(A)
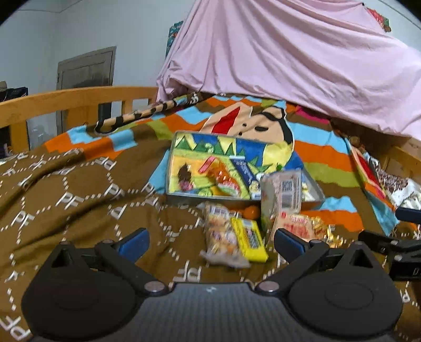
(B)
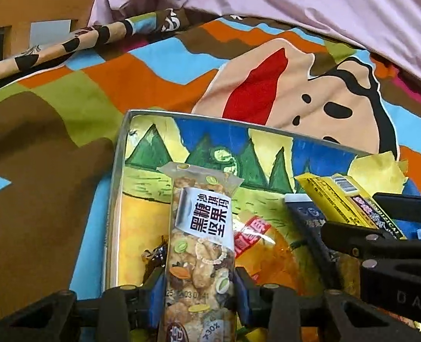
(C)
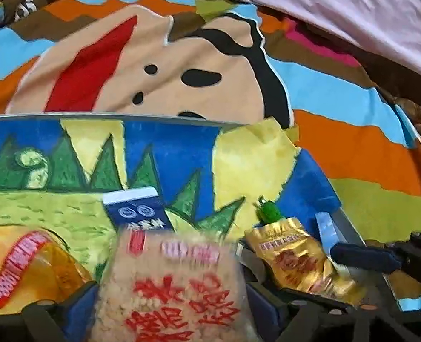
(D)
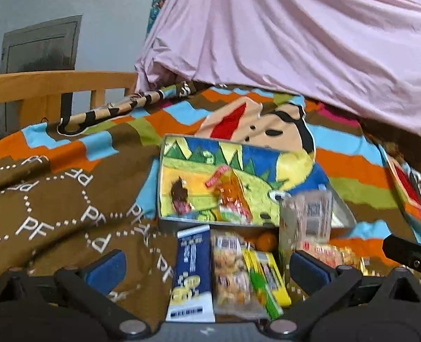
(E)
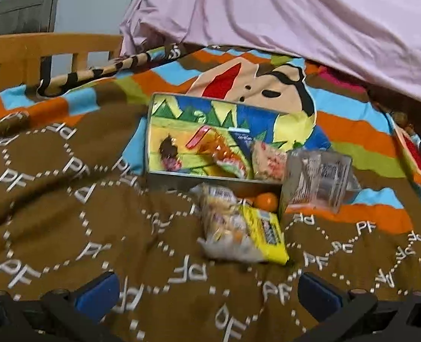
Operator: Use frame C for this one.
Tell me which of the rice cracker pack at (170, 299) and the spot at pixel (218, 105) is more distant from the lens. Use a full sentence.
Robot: Looking at the rice cracker pack at (170, 299) and the spot at pixel (218, 105), the one further back is the spot at pixel (218, 105).
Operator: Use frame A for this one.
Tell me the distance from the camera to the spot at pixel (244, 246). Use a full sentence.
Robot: The camera sees the spot at pixel (244, 246) at a depth of 10 inches.
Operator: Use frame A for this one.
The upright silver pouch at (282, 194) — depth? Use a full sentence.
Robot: The depth of the upright silver pouch at (282, 194) is 14 inches.
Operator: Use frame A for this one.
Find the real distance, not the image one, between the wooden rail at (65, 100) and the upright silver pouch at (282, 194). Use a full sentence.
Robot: The real-world distance between the wooden rail at (65, 100) and the upright silver pouch at (282, 194) is approximately 23 inches.
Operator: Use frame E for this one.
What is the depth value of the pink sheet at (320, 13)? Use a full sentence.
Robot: The camera is separated from the pink sheet at (320, 13) by 29 inches.
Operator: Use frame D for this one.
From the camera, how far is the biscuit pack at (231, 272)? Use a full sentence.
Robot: Along the camera's viewing axis, the biscuit pack at (231, 272) is 10 inches out.
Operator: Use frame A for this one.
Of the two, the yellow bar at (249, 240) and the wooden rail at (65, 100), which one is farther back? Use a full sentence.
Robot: Of the two, the yellow bar at (249, 240) and the wooden rail at (65, 100), the farther is the wooden rail.
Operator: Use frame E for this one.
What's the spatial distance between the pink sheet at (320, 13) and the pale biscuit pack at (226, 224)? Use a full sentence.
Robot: A straight line from the pink sheet at (320, 13) to the pale biscuit pack at (226, 224) would be 32 inches long.
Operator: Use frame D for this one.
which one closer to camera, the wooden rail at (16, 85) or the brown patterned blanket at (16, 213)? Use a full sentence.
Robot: Between the wooden rail at (16, 85) and the brown patterned blanket at (16, 213), the one more in the foreground is the brown patterned blanket.
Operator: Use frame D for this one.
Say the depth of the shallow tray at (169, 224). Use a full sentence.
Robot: From the lens, the shallow tray at (169, 224) is about 13 inches away.
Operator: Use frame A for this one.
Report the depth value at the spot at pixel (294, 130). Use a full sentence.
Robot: The spot at pixel (294, 130) is at a depth of 24 inches.
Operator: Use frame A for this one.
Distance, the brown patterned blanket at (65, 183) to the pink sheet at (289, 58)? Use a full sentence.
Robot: The distance separating the brown patterned blanket at (65, 183) and the pink sheet at (289, 58) is roughly 36 inches.
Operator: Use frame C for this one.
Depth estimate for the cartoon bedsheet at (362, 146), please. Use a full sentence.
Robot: The estimated depth of the cartoon bedsheet at (362, 146) from the camera is 15 inches.
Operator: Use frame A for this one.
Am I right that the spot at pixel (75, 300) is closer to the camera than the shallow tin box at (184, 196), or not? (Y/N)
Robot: Y.
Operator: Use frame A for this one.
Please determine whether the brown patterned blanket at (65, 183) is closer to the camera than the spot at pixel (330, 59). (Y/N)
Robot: Y.
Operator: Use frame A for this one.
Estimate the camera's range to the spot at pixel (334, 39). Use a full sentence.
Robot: The spot at pixel (334, 39) lies at roughly 21 inches from the camera.
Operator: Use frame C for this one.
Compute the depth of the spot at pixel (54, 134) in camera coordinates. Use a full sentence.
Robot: Seen from the camera, the spot at pixel (54, 134) lies at a depth of 9 inches.
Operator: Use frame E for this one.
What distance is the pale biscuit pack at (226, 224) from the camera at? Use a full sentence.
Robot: Measured from the camera, the pale biscuit pack at (226, 224) is 9 inches away.
